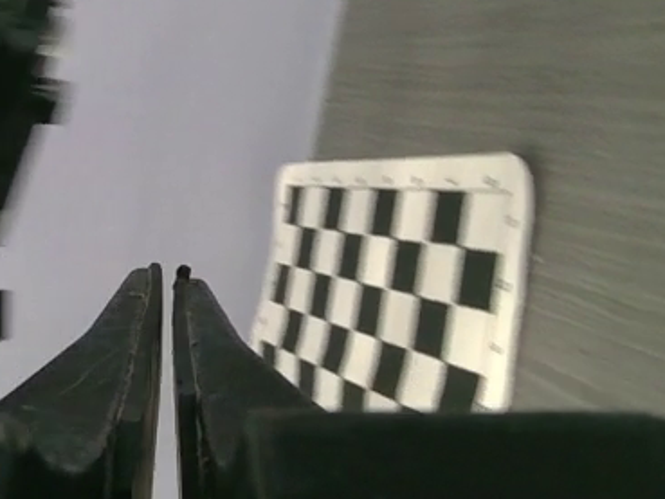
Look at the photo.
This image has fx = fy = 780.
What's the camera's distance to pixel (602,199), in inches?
17.3

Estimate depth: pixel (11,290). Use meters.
0.691

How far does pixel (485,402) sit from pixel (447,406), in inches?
1.3

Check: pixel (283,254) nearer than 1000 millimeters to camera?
yes

